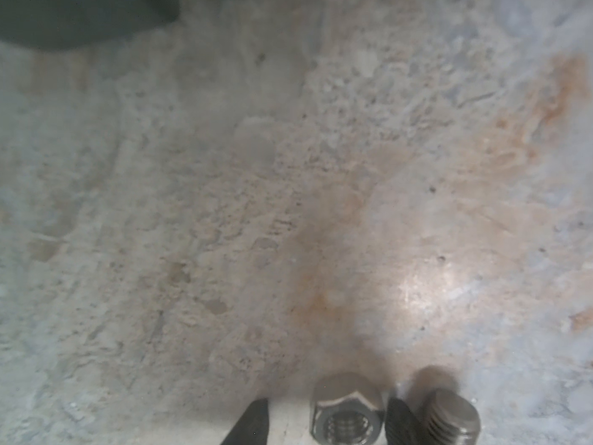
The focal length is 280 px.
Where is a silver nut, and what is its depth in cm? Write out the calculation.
Position in the image: (348, 401)
Endpoints: (311, 411), (383, 413)
Span in the image = √((383 - 311)² + (413 - 411)²) = 72 px
Actual span ≈ 2.3 cm
Distance from the camera = focal length × actual span / span in the image = 280 × 2.3 / 72 = 8.9 cm
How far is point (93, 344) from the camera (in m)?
0.086
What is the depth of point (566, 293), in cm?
8.5
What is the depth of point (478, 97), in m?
0.066
